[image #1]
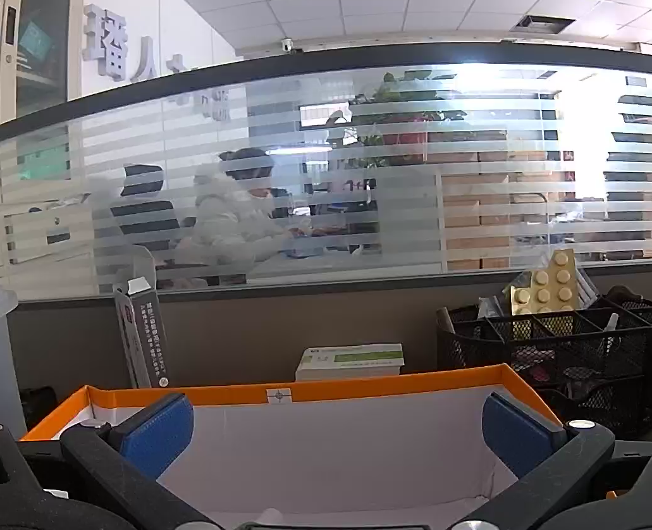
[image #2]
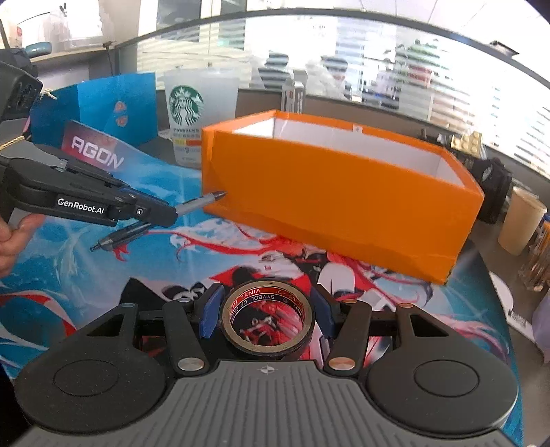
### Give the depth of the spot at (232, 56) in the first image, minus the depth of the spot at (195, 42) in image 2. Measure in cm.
390.9

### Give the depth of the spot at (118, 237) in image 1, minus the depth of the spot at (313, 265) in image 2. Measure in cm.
22.6

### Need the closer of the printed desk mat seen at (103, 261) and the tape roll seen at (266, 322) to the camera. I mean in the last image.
tape roll

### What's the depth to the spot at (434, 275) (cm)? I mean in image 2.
20.6

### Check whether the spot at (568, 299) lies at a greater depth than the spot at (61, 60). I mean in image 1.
no

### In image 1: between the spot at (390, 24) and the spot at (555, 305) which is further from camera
spot at (390, 24)

